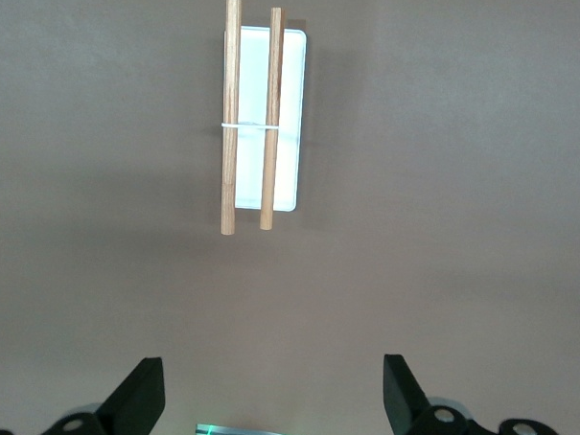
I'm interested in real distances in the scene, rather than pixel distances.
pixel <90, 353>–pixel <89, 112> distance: 0.387 m.
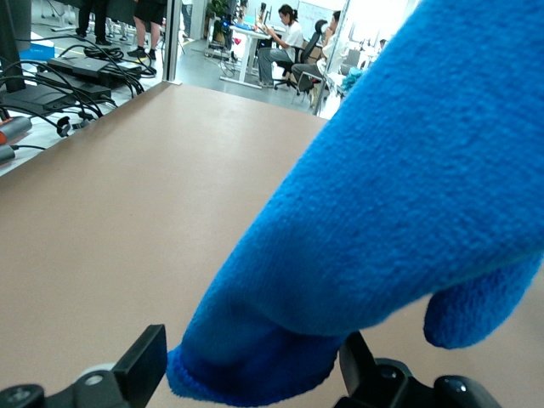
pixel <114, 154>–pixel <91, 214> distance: 0.230 m.
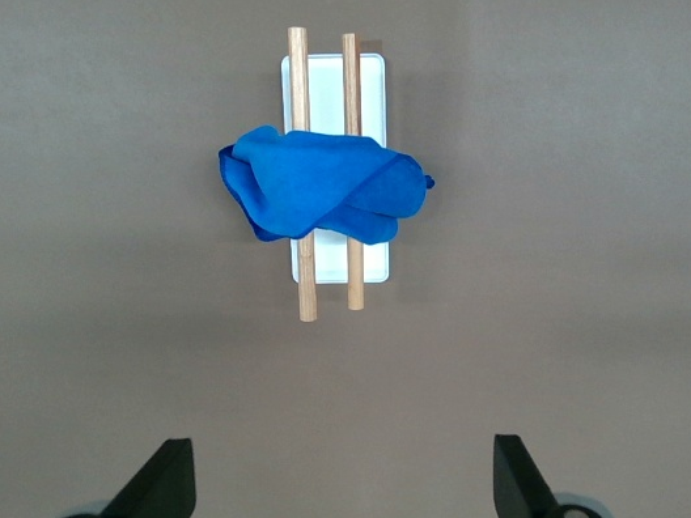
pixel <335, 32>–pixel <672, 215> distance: 0.414 m.
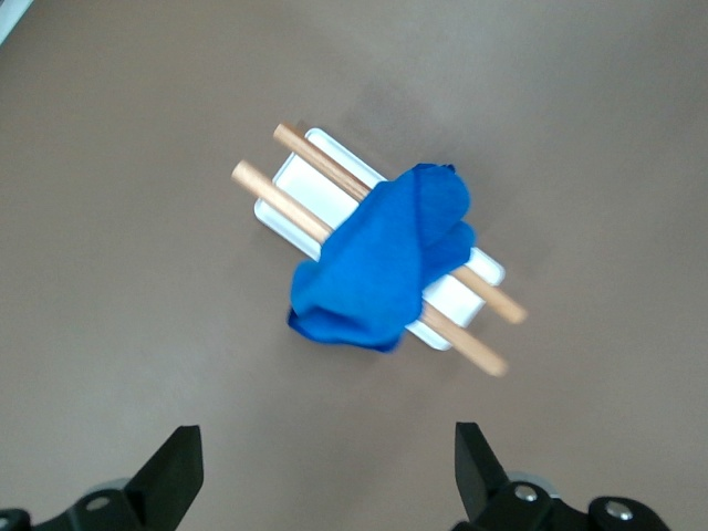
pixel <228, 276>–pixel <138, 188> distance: 0.126 m.
